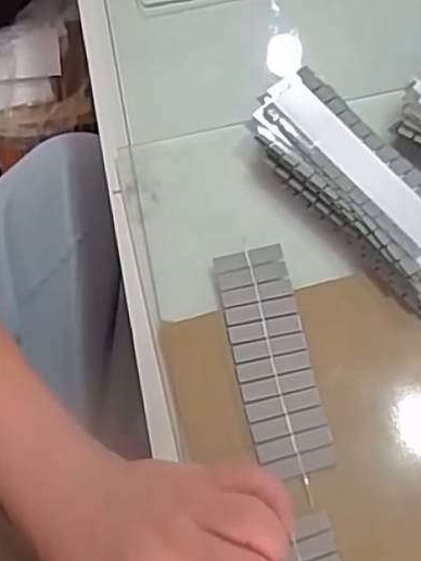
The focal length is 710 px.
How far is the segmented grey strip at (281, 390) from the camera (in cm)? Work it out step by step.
Endpoints: (246, 250), (310, 506)
Real size ≈ 14.2 cm
Size in the image = √((310 − 246)² + (506 − 250)²) = 264 px
Depth = focal length × real size / size in the image = 710 × 14.2 / 264 = 38.2 cm
